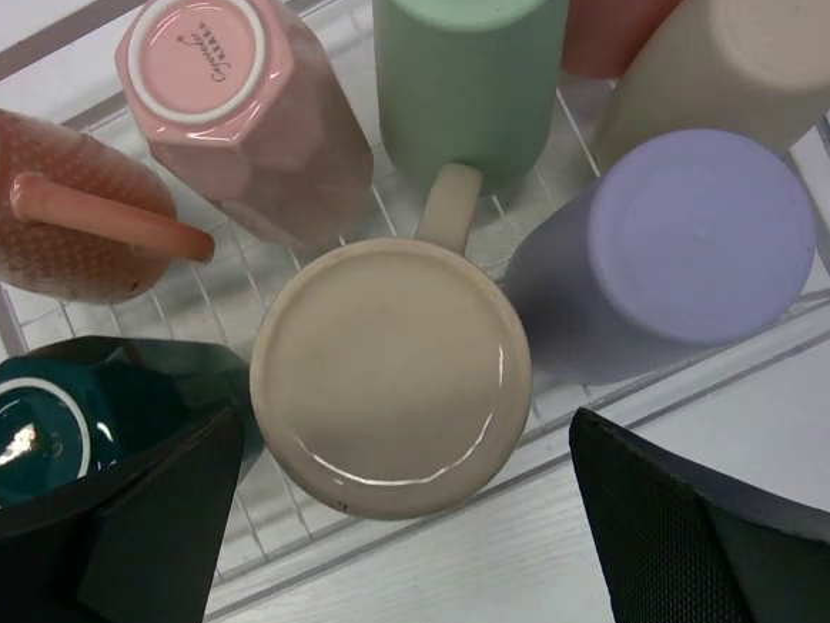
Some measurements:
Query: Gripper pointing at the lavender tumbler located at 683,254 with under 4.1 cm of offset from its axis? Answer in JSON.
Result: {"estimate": false}
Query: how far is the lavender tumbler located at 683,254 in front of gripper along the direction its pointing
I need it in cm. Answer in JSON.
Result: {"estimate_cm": 3.3}
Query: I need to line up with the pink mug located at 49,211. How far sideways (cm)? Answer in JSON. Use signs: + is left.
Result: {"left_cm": 13.4}
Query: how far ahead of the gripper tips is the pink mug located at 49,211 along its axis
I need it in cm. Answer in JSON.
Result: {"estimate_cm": 9.0}
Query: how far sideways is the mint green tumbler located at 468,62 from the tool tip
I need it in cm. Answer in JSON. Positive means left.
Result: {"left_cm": -2.0}
